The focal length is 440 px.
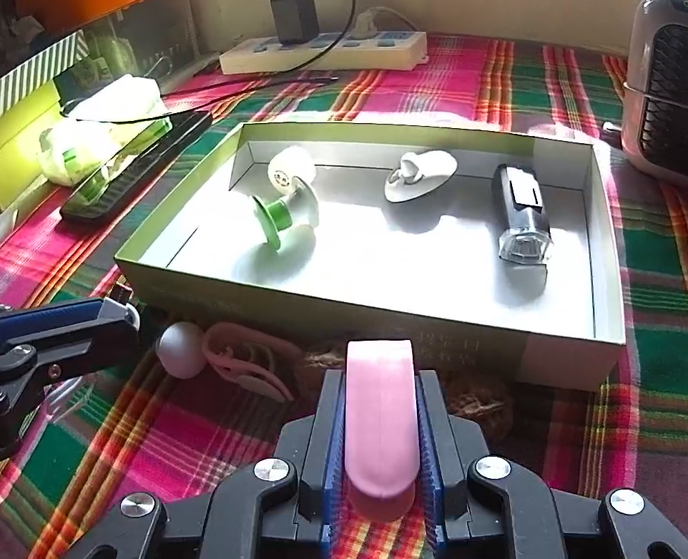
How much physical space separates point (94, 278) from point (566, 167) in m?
0.316

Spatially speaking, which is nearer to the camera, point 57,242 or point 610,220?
point 610,220

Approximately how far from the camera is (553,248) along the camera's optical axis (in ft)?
0.703

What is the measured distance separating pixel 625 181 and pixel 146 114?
43.2 centimetres

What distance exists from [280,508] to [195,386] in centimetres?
13.6

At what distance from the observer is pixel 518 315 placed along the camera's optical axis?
0.193m

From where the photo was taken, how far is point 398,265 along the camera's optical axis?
0.227m

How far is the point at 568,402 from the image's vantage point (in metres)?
0.160

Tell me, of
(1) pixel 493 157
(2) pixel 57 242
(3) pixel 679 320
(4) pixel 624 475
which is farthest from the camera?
(2) pixel 57 242

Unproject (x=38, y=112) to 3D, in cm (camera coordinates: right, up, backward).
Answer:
(-36.6, 19.3, -40.0)

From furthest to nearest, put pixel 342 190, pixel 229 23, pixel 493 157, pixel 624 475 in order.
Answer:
pixel 229 23 > pixel 342 190 > pixel 493 157 > pixel 624 475

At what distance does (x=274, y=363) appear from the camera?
0.184 meters

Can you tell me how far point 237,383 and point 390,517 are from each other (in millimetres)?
115

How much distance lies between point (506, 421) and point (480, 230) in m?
0.121

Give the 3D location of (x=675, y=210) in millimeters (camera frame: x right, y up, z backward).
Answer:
(214, 45, -224)

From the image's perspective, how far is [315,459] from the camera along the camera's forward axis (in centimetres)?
8.5

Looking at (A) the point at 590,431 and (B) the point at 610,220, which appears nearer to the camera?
(A) the point at 590,431

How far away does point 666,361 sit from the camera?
160 millimetres

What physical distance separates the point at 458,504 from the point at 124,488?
159 mm

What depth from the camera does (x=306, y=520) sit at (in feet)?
0.236

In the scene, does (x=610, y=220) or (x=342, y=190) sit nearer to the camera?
(x=610, y=220)

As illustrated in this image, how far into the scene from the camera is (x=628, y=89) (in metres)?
0.228

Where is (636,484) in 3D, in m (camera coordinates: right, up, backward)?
(0.111, -0.080, -0.129)
